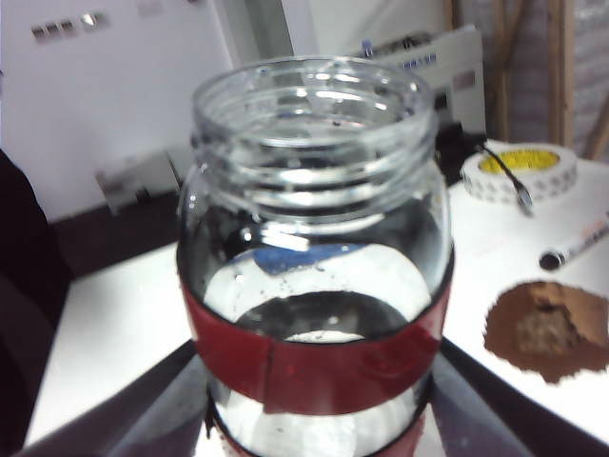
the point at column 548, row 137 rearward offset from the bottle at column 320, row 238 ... 174.0 cm.
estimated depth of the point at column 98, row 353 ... 38.6 cm.
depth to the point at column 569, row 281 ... 33.3 cm.
